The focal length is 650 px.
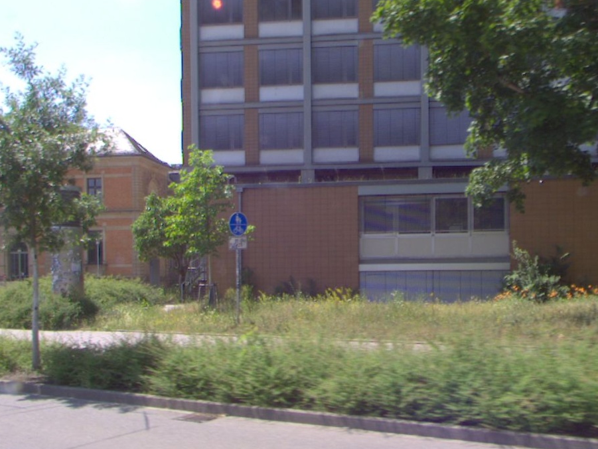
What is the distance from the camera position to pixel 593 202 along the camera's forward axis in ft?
78.1

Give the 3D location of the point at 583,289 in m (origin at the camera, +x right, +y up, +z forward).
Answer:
(9.79, -2.13, 21.74)

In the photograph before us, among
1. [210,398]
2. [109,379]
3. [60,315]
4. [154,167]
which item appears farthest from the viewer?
[154,167]

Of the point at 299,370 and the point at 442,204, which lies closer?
the point at 299,370

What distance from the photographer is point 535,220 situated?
955 inches

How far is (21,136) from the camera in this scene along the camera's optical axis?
11.3 m

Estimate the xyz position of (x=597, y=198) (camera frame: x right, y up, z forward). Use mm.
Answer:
(11118, 942, 23798)

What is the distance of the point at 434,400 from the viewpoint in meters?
6.67

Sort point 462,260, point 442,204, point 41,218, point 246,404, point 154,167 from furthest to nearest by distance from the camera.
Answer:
1. point 154,167
2. point 442,204
3. point 462,260
4. point 41,218
5. point 246,404

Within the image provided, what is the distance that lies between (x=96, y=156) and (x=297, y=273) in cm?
1514

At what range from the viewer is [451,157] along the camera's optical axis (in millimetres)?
37644

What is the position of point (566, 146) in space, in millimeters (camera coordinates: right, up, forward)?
(5142, 1433, 12416)

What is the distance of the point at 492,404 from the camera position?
6.39 m

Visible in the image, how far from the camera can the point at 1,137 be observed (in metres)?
11.2

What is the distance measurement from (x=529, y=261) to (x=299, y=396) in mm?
17369

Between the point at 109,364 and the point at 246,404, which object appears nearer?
the point at 246,404

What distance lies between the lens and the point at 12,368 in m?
11.7

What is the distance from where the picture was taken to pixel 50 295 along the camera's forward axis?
68.8ft

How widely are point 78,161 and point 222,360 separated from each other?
4.71 m

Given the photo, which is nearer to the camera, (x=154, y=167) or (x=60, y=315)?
(x=60, y=315)

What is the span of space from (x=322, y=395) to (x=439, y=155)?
31.7 metres

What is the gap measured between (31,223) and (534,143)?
9300 mm

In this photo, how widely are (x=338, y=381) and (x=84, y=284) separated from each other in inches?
609
